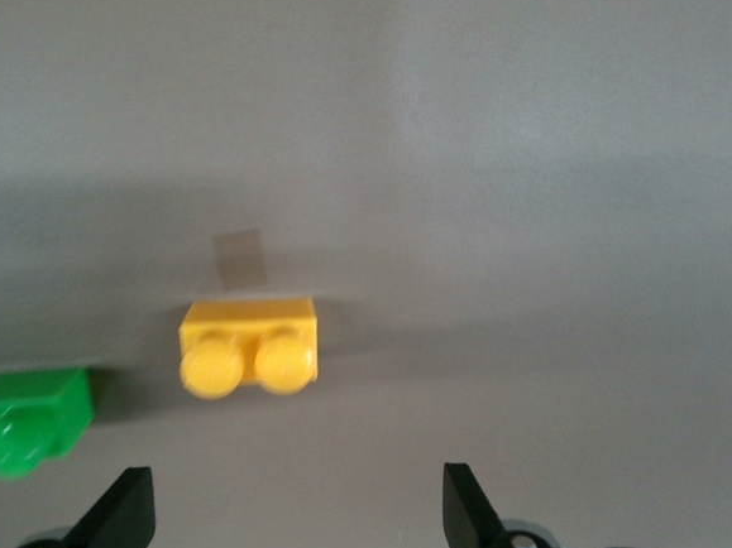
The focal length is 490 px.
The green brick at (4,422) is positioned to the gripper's left.
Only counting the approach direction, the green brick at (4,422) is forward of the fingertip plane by 5.5 cm.
